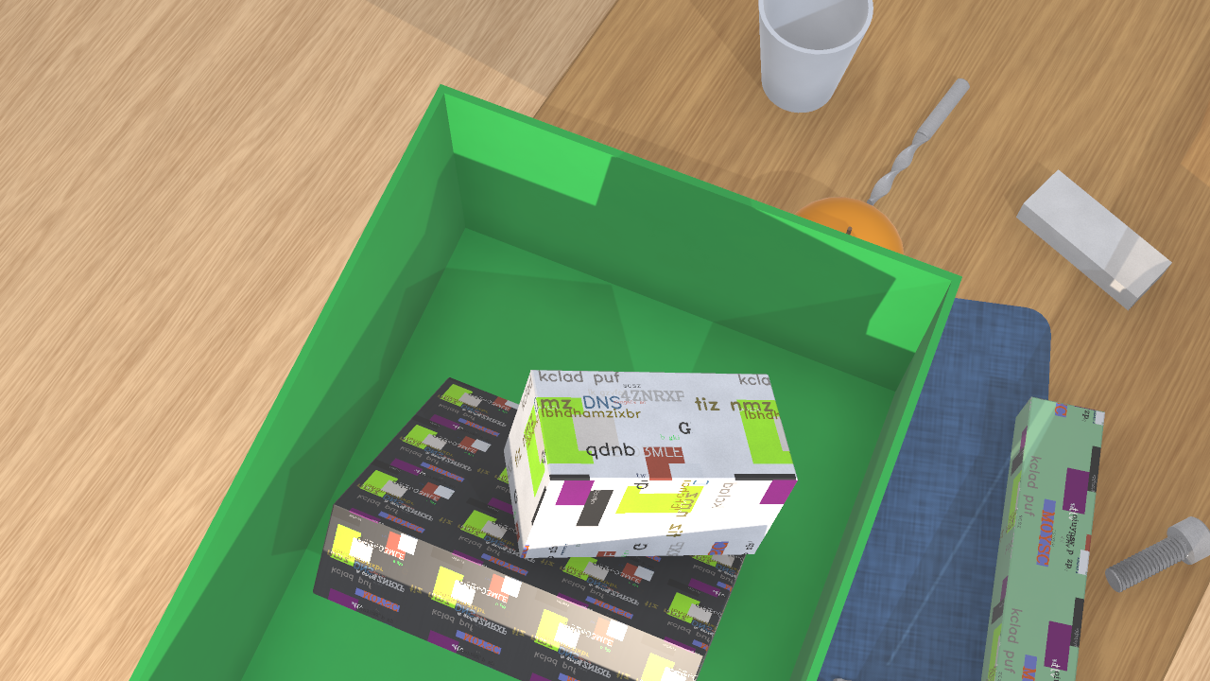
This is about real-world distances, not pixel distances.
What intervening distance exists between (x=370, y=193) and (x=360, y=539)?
121.2cm

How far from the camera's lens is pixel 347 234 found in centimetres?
196.4

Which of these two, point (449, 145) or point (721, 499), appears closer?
point (721, 499)

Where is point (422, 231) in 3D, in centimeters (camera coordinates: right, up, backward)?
(-10.7, 6.4, -94.6)

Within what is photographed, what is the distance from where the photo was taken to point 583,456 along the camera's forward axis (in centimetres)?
77.8

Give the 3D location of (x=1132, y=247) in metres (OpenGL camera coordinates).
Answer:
(0.332, 0.059, -1.022)

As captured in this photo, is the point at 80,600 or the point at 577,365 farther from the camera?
the point at 80,600

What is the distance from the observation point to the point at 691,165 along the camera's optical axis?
1063 mm

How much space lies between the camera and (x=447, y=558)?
2.649 ft

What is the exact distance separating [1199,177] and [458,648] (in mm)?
584

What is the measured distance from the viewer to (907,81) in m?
1.09

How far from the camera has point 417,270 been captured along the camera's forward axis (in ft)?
3.18

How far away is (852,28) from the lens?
3.408 ft

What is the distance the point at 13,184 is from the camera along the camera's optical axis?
1.99 metres

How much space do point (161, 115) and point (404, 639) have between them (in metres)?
1.25

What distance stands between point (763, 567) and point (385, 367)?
0.840 ft

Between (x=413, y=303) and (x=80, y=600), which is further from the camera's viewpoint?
(x=80, y=600)
